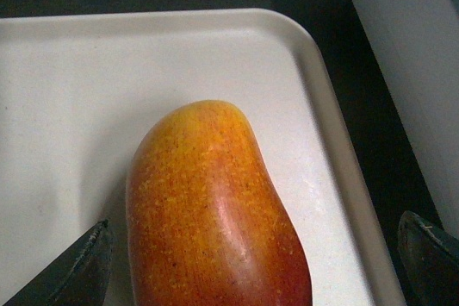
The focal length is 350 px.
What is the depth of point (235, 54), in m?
0.19
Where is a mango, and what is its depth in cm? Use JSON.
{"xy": [221, 279], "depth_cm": 9.6}
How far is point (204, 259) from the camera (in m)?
0.10
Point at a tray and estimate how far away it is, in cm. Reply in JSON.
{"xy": [52, 101], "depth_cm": 16.8}
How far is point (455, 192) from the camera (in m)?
0.15
